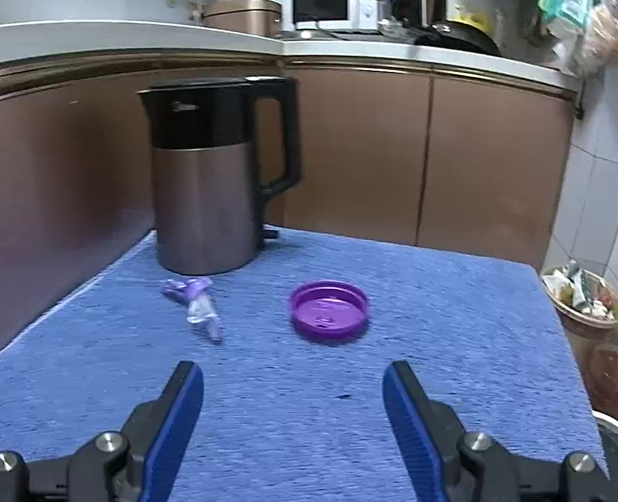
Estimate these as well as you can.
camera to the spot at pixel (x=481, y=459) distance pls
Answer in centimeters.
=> About 6.7 centimeters
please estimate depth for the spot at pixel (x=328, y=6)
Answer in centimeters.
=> About 139.5 centimeters
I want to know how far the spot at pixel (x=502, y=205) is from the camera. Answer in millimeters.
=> About 1071 millimeters
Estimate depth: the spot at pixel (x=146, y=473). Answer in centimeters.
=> About 6.4 centimeters
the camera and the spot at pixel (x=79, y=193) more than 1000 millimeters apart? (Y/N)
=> N
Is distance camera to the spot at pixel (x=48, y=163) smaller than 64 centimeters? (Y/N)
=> Y
